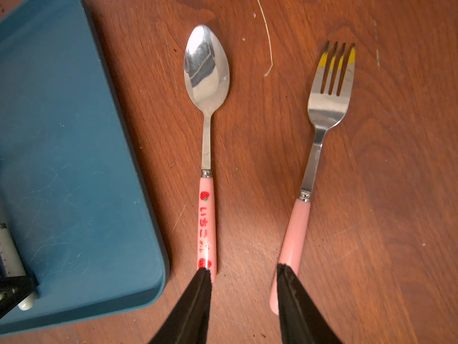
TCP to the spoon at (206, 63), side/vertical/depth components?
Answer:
left by 2.8 cm, up by 8.9 cm and forward by 8.5 cm
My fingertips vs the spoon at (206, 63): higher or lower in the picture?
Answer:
lower
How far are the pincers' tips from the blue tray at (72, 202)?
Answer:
about 18.2 cm
